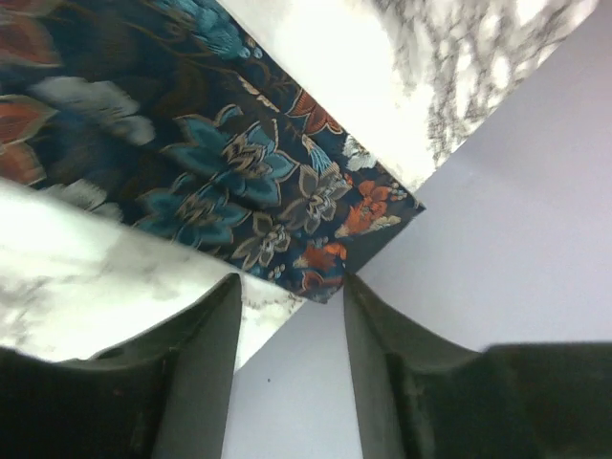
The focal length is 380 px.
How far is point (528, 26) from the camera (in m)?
0.167
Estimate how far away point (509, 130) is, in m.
0.198
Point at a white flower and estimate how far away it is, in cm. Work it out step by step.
Pixel: (100, 100)
Edge pixels: (90, 117), (108, 81)
Size in pixels = sqrt((108 - 90)^2 + (117 - 81)^2) = 40 px
Physical size: about 1.1 cm
Depth = focal length * physical size / size in pixels = 380 * 1.1 / 40 = 10.5 cm
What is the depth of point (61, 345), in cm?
14.9
